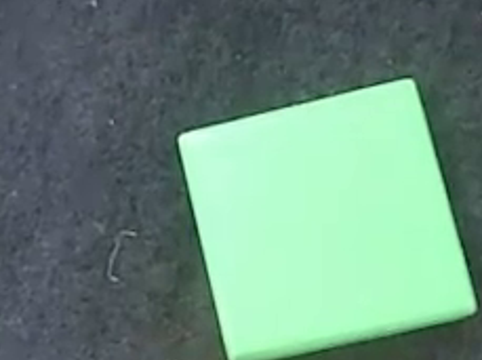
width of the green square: 35 millimeters
